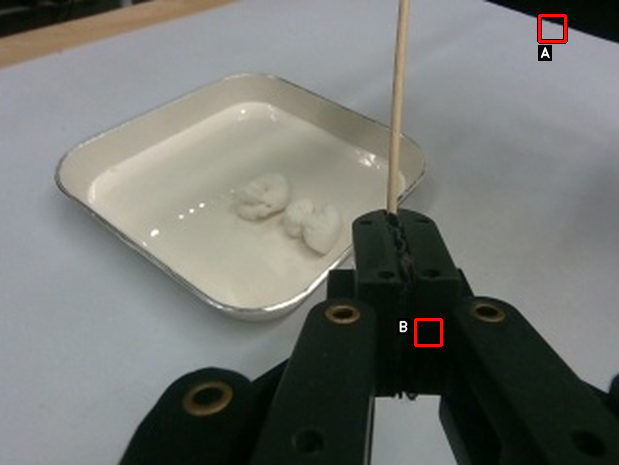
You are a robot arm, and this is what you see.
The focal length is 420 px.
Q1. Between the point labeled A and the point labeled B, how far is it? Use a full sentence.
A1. Taking depth into account, the point labeled B and the point labeled A are 488 mm apart.

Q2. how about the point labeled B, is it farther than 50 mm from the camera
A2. yes

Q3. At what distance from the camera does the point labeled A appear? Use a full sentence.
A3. In this image, the depth of the point labeled A is roughly 427 mm.

